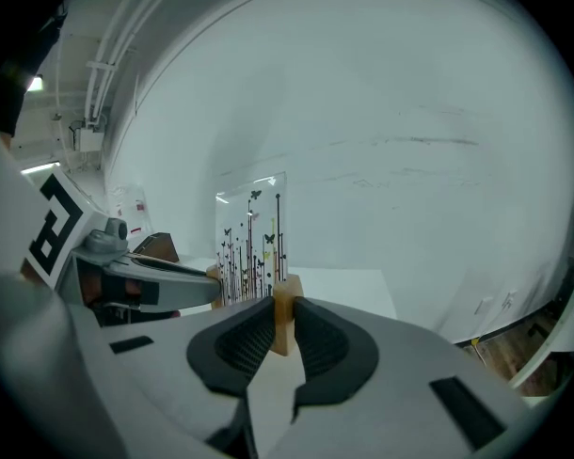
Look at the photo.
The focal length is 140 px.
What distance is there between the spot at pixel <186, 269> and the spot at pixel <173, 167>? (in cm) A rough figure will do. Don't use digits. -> Ninety-two centimetres.
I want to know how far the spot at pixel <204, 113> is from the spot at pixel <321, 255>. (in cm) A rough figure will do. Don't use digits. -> Eighty-five centimetres.
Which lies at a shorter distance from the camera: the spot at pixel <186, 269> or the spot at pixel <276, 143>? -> The spot at pixel <186, 269>.
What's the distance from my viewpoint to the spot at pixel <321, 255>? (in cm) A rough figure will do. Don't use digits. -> Fifty-two centimetres.
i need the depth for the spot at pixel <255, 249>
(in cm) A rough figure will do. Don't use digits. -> Twelve centimetres.
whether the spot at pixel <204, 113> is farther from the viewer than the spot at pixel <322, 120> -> Yes.
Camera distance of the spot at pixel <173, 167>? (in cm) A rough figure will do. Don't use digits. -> Seventy centimetres.
